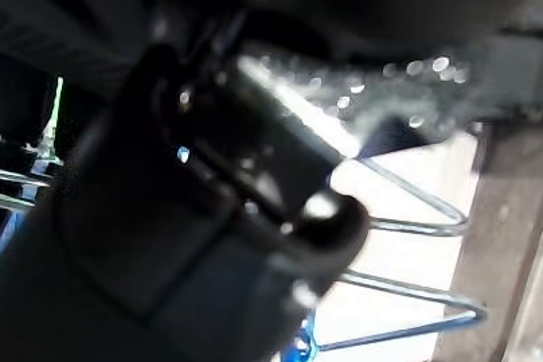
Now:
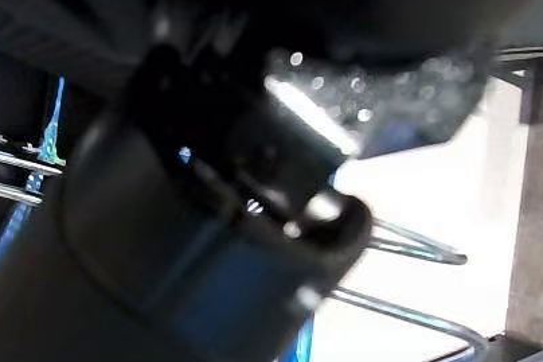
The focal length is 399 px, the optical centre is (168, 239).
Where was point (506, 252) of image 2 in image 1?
[443, 286]
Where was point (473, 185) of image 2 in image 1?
[422, 220]
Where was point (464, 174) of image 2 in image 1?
[416, 209]
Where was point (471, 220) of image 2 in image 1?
[416, 252]
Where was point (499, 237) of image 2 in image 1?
[439, 272]
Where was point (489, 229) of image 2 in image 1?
[431, 263]
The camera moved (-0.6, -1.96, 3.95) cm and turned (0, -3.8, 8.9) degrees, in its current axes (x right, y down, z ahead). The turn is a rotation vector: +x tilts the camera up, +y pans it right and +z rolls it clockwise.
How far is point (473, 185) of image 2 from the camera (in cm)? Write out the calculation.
In image 1: (422, 220)
Lens distortion: small
With the camera's turn undone = (422, 220) rotated by (0, 3.8, -8.9) degrees = (454, 176)
Disparity in x = 454 - 473 = -19 px
Pixels from centre = 454 - 168 = 286 px
Depth = (focal length × move right - pixels from centre × move ahead) / disparity = (399 × (-0.6) - 286 × 3.95) / (-19) = (-239.4 - 1129.7) / (-19) = -1369.1 / (-19) = 72.1 cm
